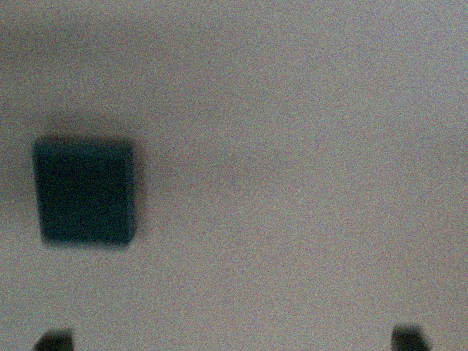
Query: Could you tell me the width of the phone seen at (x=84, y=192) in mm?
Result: 73 mm.
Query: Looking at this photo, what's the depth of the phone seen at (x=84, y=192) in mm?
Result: 402 mm.
